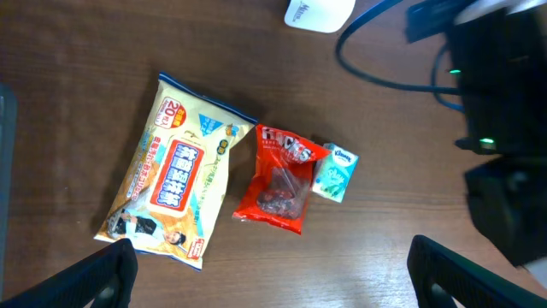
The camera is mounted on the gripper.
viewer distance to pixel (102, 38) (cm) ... 35.9
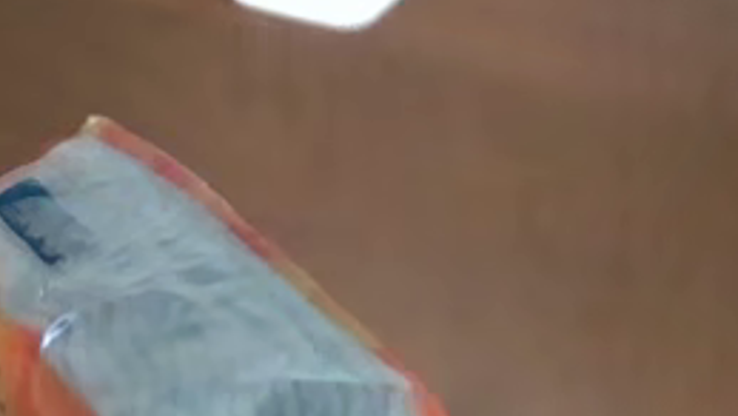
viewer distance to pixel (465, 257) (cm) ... 57.4
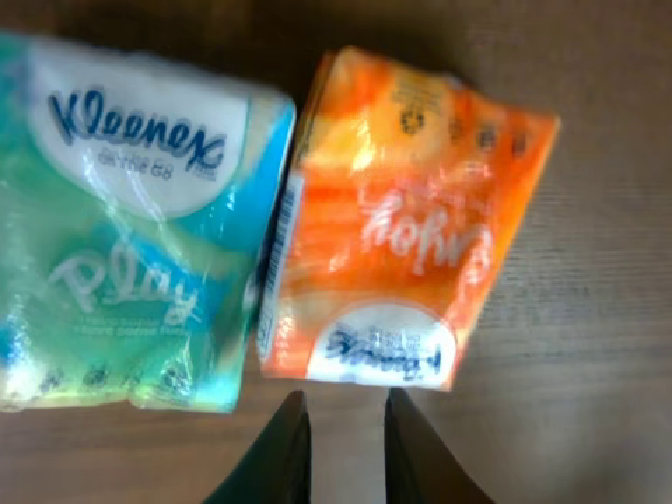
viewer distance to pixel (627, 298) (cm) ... 16.0
